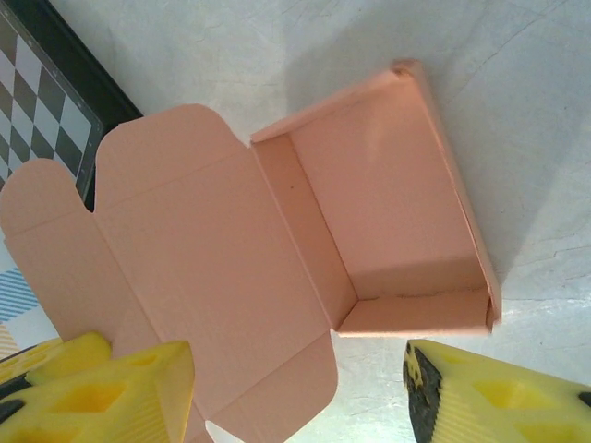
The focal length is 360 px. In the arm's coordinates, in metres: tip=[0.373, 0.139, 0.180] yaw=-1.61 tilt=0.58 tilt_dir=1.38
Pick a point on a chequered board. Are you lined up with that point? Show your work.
Chequered board: at (46, 124)
Spot straight below the gripper: (441, 195)
Gap right in the image ≈ -0.386 m
Gap up in the image ≈ 0.030 m
Image right, in the arm's axes = (cos(yaw), sin(yaw)) = (cos(-1.61), sin(-1.61)) = (-0.039, -0.999)
Image up, in the arm's axes = (-sin(yaw), cos(yaw)) = (0.999, -0.039)
Move = gap right * image right + gap up * image up = -0.386 * (-0.039, -0.999) + 0.030 * (0.999, -0.039) = (0.045, 0.384) m
New position = tip + move = (0.373, 0.139) + (0.045, 0.384) = (0.418, 0.523) m
Length of the move = sqrt(0.045^2 + 0.384^2) = 0.387 m
Lined up (within 0.02 m)? 0.387 >= 0.02, so no
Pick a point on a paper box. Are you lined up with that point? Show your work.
Paper box: at (224, 246)
Spot straight below the gripper: (441, 195)
Gap right in the image ≈ -0.104 m
Gap up in the image ≈ -0.027 m
Image right, in the arm's axes = (cos(yaw), sin(yaw)) = (cos(-1.61), sin(-1.61)) = (-0.039, -0.999)
Image up, in the arm's axes = (-sin(yaw), cos(yaw)) = (0.999, -0.039)
Move = gap right * image right + gap up * image up = -0.104 * (-0.039, -0.999) + (-0.027) * (0.999, -0.039) = (-0.023, 0.105) m
New position = tip + move = (0.373, 0.139) + (-0.023, 0.105) = (0.350, 0.244) m
Length of the move = sqrt((-0.023)^2 + 0.105^2) = 0.107 m
Lined up (within 0.02 m)? 0.107 >= 0.02, so no
